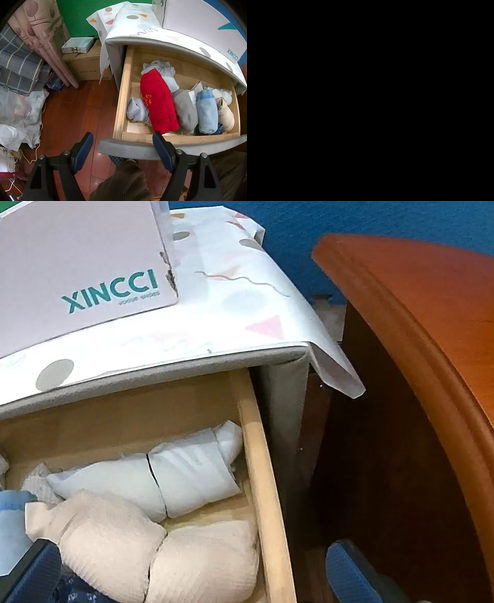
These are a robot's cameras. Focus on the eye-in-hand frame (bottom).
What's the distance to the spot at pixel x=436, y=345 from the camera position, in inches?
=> around 6.0 in
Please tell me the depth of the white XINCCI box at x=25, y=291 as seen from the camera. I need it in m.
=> around 0.190 m
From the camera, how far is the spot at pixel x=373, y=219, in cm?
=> around 48.9 cm
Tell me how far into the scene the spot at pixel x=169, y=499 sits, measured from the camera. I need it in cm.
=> around 22.9 cm
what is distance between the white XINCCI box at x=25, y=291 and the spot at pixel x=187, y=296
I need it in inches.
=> around 5.1 in
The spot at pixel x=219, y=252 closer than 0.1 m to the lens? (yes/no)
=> no
